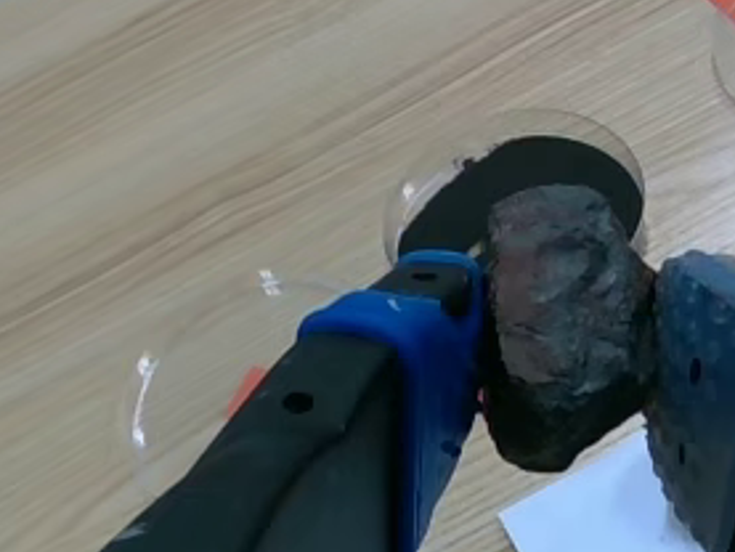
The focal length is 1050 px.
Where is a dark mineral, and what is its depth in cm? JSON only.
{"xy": [555, 333], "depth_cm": 12.1}
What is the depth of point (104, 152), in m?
0.42
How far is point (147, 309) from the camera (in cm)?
36.9
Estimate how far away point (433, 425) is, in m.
0.12
